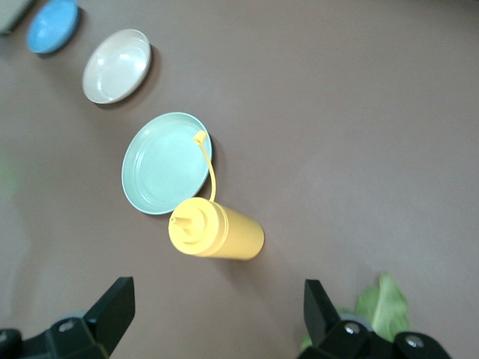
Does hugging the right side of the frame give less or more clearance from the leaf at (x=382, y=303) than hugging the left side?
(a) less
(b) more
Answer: (a) less
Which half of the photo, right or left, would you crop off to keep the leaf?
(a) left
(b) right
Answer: (a) left
